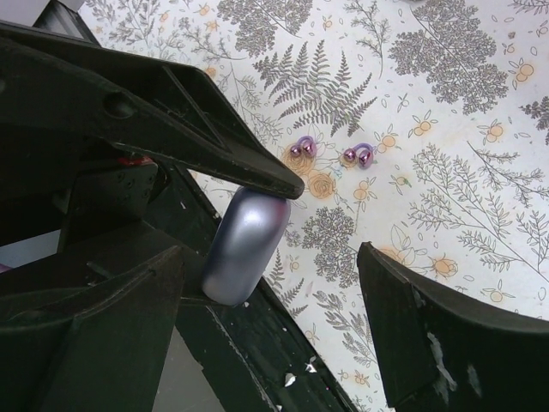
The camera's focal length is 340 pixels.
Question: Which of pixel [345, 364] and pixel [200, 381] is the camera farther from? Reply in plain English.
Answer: Probably pixel [200, 381].

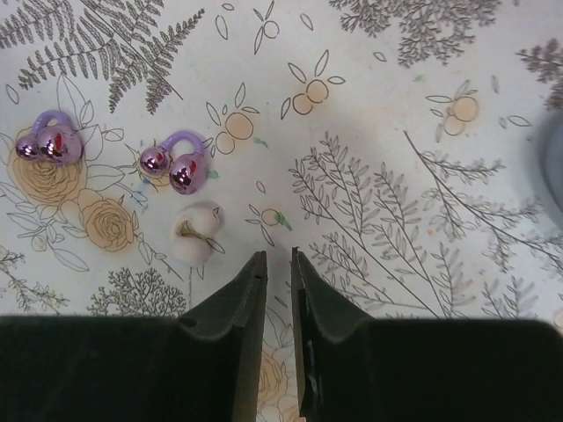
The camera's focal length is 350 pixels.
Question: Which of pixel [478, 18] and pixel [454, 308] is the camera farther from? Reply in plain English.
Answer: Probably pixel [454, 308].

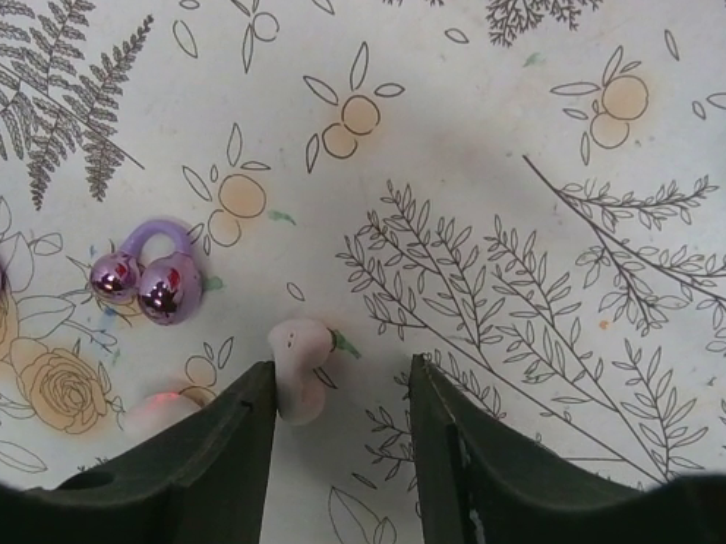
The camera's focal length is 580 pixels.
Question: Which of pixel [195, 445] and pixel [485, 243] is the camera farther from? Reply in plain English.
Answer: Probably pixel [485, 243].

